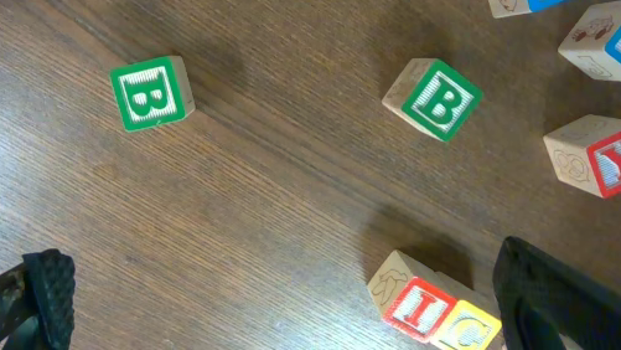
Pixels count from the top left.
How far apart sideways are the gripper tips and the wooden cube seen at (598,147), and in what direction?
0.164 m to the right
What side-to-side motion aligns the claw with the yellow block seen at (471,327)?
0.107 m to the right
Approach-axis distance from fingertips to the wooden cube seen at (598,147), please.
0.104 m
Along the gripper's forward direction, how far do the fingertips have left to the yellow block seen at (471,327)?
0.073 m
